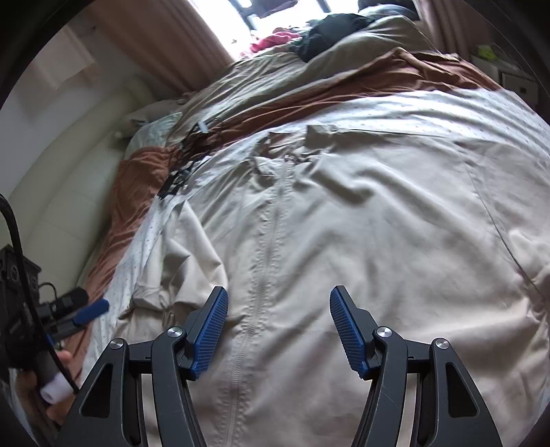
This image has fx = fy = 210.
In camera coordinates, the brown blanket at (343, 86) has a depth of 471 mm.
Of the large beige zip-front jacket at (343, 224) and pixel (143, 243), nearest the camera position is the large beige zip-front jacket at (343, 224).
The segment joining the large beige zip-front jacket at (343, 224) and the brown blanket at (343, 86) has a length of 486 mm.
